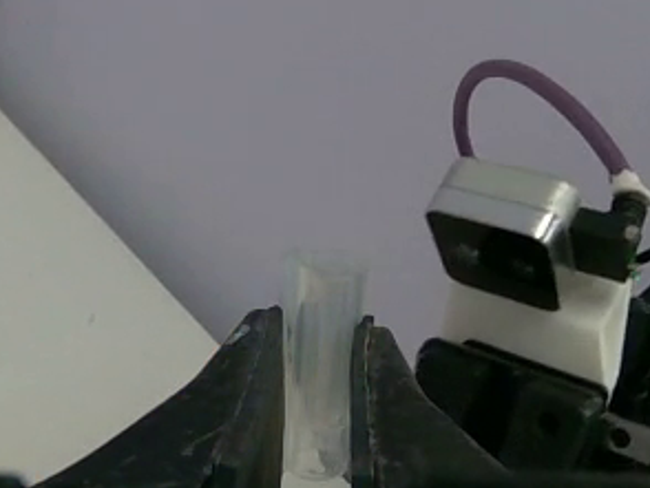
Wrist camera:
The spot at (491, 283) is how far from the camera? Measure in m. Round it. Around 0.27 meters
Q: distance between the spot at (622, 455) and the spot at (107, 314)? Measure in m. Round it. Around 0.61 meters
How far into the scene is the spot at (257, 188), counting from the camera? Measure in m. Round it. Around 0.88 meters
So how far away from us is the spot at (334, 126) in this picture? Measure in m. Round it. Around 0.84 meters
Find the distance between the spot at (107, 314) and the camera. Measure in m. Round it. Around 0.79 meters
Ranking the spot at (622, 455) and the spot at (248, 305) by distance from the camera, which comes out farther? The spot at (248, 305)
